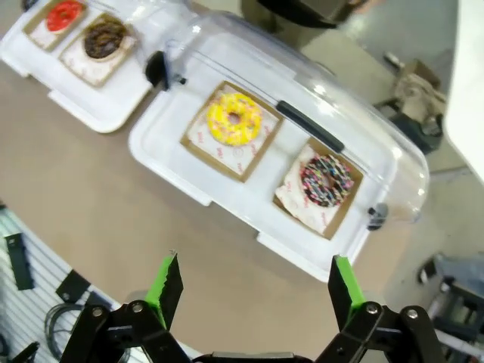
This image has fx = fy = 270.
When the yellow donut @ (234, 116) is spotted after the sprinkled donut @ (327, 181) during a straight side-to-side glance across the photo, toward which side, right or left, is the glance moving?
left
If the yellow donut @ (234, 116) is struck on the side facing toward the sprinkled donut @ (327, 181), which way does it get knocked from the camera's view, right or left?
left
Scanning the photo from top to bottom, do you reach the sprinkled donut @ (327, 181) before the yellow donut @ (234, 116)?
no
